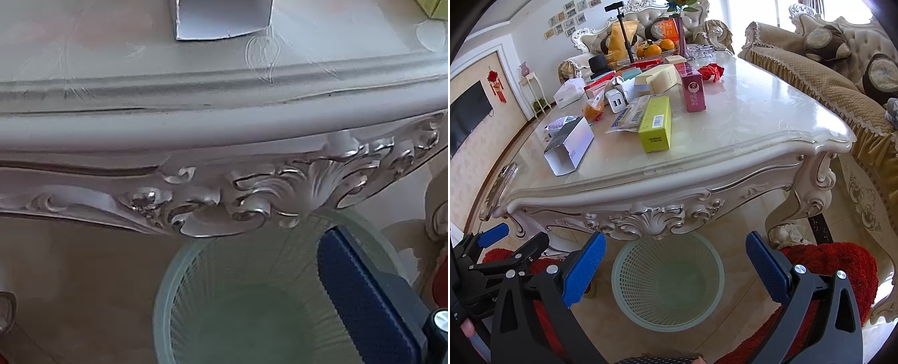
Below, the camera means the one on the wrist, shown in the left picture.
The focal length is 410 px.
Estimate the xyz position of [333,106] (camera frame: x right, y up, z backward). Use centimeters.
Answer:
(4.6, 3.0, -16.5)

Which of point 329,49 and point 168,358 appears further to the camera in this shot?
point 168,358

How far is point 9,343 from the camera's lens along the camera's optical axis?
1.674 ft

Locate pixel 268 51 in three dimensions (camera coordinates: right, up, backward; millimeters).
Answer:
(19, 52, -161)

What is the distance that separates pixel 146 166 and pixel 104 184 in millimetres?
37

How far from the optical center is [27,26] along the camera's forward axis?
0.520 ft

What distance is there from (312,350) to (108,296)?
300mm

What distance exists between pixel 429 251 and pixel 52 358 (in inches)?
24.40

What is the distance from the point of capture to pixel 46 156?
0.163m

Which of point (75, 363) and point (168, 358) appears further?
point (75, 363)

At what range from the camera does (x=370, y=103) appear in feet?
0.554

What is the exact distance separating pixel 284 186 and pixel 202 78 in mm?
143

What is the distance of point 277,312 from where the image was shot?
55.8 cm

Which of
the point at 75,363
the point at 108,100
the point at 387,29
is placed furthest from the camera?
the point at 75,363

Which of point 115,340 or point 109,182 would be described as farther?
point 115,340

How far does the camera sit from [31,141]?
0.489 feet

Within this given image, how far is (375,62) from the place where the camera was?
0.166 m

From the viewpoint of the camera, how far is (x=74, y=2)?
16.8 centimetres

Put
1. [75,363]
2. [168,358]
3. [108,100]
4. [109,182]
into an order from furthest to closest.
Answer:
[75,363]
[168,358]
[109,182]
[108,100]

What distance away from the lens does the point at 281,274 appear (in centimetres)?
53.7

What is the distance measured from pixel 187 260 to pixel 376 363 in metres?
0.306

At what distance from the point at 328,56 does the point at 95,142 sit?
0.334 ft

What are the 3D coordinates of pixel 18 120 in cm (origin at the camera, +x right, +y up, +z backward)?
(-8.0, 2.3, -14.5)
